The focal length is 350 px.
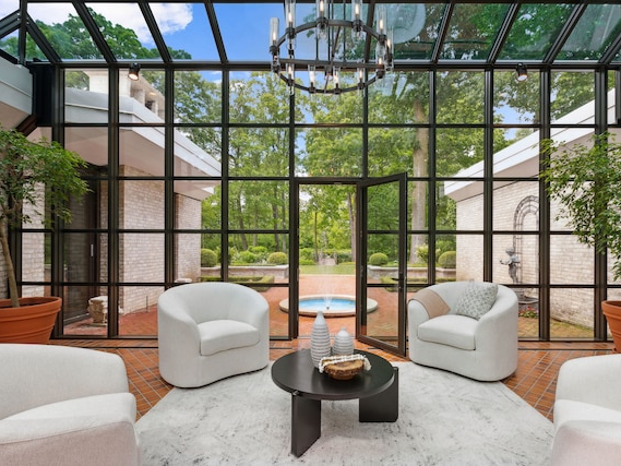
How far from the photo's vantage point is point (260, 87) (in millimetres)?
4540

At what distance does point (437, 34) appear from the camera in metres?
4.06

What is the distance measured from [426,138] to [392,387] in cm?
317

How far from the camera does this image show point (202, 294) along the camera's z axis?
3630mm

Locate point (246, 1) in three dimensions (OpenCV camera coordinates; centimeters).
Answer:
(-69, -252, 386)

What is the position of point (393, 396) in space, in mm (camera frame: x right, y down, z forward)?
(576, 1128, 2403)

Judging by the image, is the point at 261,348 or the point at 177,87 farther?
the point at 177,87

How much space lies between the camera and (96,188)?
4.54 metres

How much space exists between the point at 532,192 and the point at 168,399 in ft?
14.9

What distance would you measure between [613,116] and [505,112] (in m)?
1.26

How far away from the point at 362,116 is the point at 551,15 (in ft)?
7.68

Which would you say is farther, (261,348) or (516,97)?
(516,97)

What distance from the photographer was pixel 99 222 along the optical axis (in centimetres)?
454

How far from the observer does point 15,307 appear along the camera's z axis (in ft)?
11.9

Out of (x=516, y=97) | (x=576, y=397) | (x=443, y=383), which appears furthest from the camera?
(x=516, y=97)

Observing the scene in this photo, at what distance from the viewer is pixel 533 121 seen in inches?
170

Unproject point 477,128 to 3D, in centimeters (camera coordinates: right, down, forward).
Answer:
(213, -133, 438)

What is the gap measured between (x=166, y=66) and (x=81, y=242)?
2.45 meters

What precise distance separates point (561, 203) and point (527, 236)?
0.59 m

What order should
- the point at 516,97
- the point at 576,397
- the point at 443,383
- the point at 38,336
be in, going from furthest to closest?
the point at 516,97 → the point at 38,336 → the point at 443,383 → the point at 576,397

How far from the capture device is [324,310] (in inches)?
241

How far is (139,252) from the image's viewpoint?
14.9ft

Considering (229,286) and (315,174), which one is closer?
(229,286)
